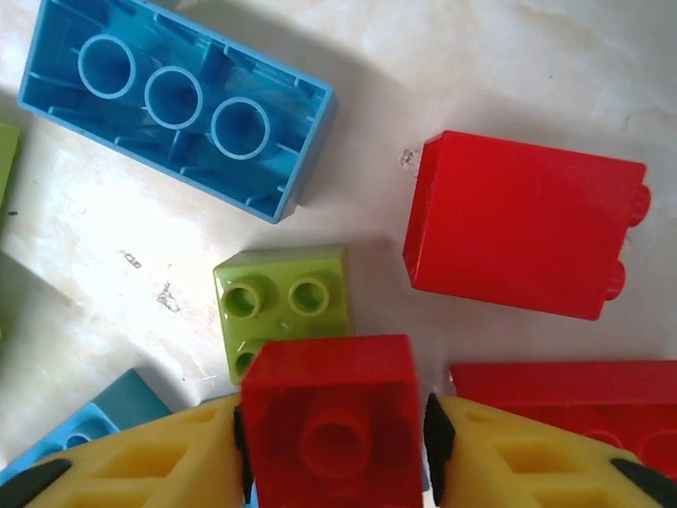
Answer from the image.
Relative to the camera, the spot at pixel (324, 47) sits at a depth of 0.105 m.
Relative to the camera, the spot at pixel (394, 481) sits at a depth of 0.078 m.
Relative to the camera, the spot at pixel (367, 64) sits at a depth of 0.105 m.
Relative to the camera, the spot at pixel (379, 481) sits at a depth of 0.078 m.
